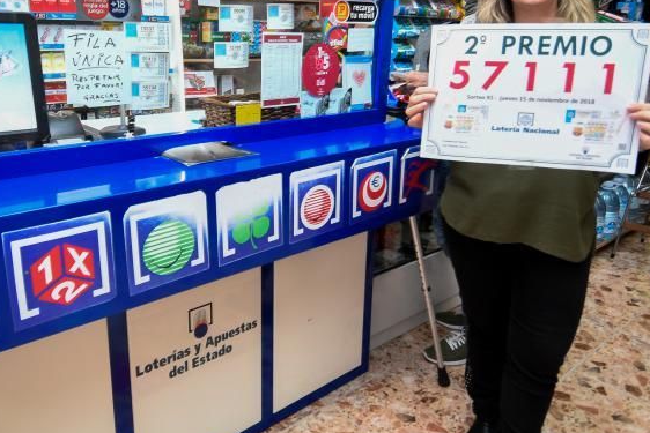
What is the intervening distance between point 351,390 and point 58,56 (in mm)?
2259

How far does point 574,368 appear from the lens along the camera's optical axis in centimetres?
281

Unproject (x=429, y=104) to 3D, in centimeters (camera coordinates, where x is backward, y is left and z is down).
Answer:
(-158, -29, -32)

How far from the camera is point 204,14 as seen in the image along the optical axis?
261cm

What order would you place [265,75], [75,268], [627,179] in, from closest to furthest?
[75,268], [265,75], [627,179]

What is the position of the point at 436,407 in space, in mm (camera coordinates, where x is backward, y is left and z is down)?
(-2485, -473, 811)

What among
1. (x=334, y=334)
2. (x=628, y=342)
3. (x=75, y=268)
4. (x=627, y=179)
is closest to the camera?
(x=75, y=268)

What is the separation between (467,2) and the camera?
8.26 feet

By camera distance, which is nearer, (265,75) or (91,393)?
(91,393)

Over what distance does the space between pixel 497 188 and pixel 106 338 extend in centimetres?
121

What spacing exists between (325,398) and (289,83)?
1.35 meters

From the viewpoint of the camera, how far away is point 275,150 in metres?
1.85

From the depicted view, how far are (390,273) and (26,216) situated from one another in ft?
6.19

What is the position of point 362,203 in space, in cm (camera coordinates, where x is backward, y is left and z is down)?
(-197, -13, -5)

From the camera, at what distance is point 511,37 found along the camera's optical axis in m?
1.45

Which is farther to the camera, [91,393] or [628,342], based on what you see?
[628,342]

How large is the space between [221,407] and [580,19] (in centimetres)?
172

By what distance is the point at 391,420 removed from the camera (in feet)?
7.83

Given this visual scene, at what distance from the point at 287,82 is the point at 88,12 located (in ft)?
6.91

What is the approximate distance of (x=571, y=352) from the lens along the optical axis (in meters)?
2.93

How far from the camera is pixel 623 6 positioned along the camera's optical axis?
6620 millimetres

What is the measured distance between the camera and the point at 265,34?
6.63ft

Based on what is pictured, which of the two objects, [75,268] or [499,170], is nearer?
[75,268]
